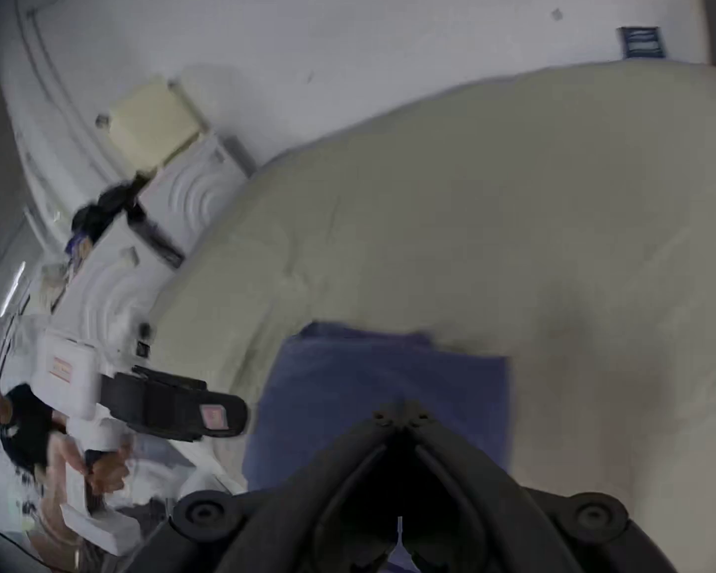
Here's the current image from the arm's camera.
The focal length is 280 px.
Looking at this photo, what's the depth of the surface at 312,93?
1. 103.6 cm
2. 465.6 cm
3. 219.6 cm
1
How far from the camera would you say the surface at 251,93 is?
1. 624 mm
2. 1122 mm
2
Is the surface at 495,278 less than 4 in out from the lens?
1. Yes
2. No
2
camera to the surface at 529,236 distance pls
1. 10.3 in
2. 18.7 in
1
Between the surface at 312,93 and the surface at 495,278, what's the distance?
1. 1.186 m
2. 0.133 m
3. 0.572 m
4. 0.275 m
1
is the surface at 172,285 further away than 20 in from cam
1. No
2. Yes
2
